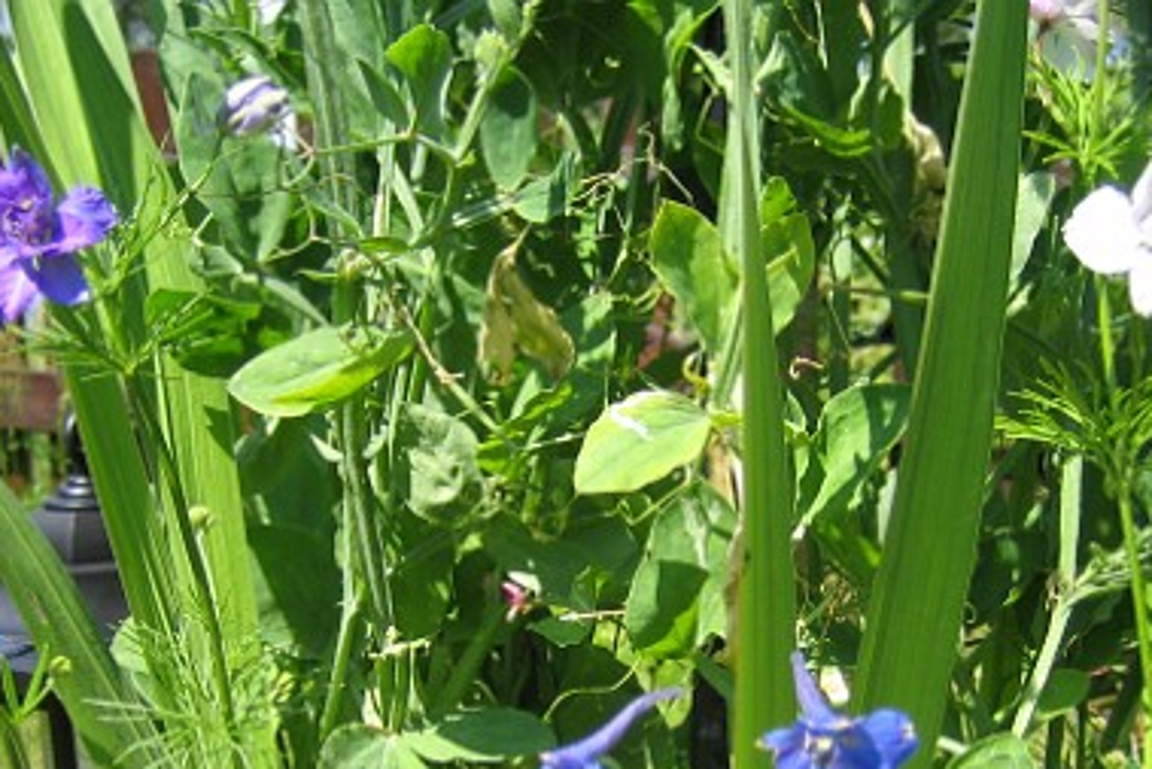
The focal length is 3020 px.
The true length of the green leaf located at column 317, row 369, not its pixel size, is 4.6 cm.
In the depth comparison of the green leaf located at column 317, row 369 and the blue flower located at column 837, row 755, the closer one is the blue flower.
